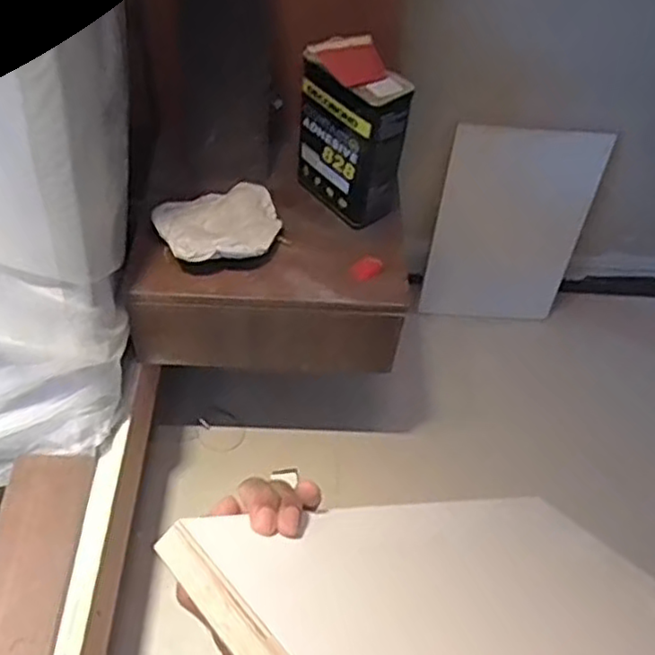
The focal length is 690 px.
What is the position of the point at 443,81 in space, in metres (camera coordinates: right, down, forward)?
(0.240, -0.509, 1.432)

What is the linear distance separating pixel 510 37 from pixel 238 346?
78.1 centimetres

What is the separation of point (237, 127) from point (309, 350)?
39.3cm

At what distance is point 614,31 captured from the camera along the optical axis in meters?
1.164

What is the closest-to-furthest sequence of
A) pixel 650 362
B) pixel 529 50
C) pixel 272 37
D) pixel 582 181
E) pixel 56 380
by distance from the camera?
pixel 56 380, pixel 272 37, pixel 529 50, pixel 582 181, pixel 650 362

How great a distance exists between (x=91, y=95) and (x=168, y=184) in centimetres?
32.8

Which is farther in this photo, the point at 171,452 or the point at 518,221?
the point at 518,221

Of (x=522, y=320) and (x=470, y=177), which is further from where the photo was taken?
(x=522, y=320)

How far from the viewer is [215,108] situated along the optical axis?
45.76 inches

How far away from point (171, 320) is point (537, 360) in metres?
1.043

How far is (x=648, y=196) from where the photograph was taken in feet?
4.861

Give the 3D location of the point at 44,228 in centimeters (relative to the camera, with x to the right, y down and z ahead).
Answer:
(-34.4, -12.1, 84.3)

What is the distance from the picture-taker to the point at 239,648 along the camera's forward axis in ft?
1.147

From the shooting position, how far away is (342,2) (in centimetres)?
104.2

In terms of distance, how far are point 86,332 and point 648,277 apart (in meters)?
1.335

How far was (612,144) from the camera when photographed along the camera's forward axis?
54.33 inches

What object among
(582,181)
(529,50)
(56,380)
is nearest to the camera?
(56,380)

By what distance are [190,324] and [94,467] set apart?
26.6 cm

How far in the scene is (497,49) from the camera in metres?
1.369

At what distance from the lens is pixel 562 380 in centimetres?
176.6

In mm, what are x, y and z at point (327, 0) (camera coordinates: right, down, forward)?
(1, -494, 1049)

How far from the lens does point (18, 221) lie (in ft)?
2.727

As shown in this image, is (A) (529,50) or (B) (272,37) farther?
(A) (529,50)
